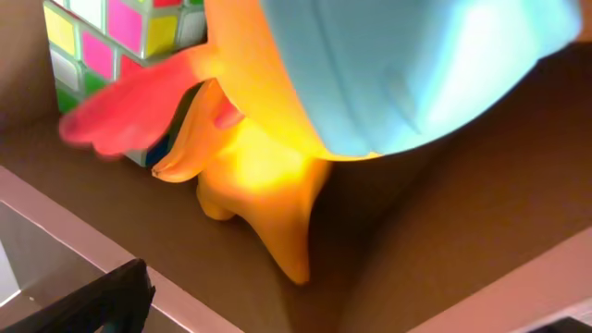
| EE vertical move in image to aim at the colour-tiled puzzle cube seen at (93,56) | up |
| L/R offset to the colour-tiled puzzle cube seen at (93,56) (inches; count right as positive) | -3.3 |
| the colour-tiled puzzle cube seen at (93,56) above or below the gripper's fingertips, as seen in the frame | above |
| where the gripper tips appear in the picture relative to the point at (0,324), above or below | above |
